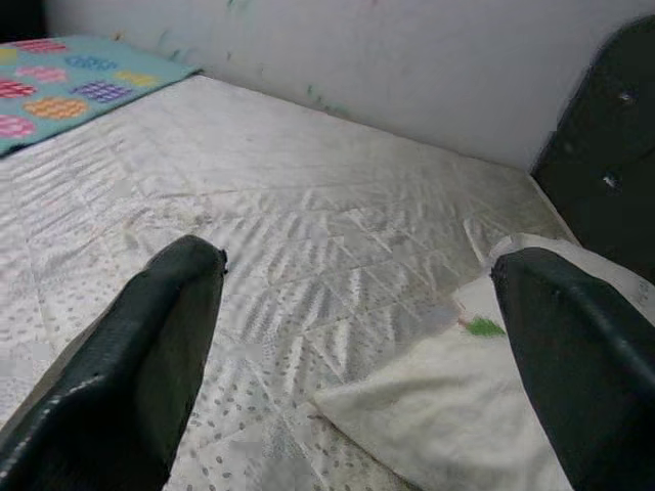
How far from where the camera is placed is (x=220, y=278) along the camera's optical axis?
0.098 m

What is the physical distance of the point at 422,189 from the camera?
1.084m

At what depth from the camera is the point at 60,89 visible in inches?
40.54

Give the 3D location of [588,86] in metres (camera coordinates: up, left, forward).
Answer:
(0.449, -0.757, 1.201)

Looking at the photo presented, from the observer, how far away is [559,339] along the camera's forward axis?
7.7cm

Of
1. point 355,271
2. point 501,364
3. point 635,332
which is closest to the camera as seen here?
point 635,332

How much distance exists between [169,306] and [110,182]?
2.609 ft

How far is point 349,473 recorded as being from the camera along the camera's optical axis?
1.417 ft

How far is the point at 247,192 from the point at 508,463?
2.137 feet

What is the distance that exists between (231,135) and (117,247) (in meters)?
0.529

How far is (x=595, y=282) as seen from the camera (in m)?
0.077

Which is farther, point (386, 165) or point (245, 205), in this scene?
point (386, 165)

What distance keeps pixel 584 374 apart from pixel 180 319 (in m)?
0.069

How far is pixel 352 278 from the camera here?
0.704 metres

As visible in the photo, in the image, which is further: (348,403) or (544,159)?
(544,159)

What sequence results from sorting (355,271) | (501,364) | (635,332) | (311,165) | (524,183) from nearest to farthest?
(635,332), (501,364), (355,271), (311,165), (524,183)

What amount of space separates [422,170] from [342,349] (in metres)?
0.759

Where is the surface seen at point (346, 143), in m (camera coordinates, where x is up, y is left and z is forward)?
(0.288, -0.058, 1.225)

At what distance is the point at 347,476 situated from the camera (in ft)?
1.409

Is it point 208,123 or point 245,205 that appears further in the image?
point 208,123

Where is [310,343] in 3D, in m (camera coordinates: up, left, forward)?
(-0.137, 0.022, 0.565)

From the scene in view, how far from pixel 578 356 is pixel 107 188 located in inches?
31.85

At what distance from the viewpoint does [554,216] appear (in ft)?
3.769
